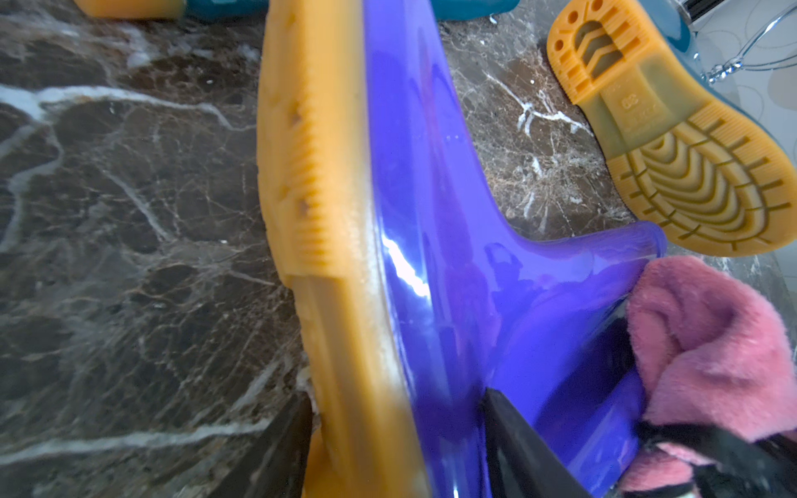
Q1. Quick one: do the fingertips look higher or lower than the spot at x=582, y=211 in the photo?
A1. lower

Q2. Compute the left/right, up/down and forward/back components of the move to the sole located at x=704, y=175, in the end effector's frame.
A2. 23.6 cm right, 3.9 cm up and 15.0 cm forward

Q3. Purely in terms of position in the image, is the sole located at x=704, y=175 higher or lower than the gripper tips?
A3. higher

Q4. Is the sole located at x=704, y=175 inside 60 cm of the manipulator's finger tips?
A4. yes

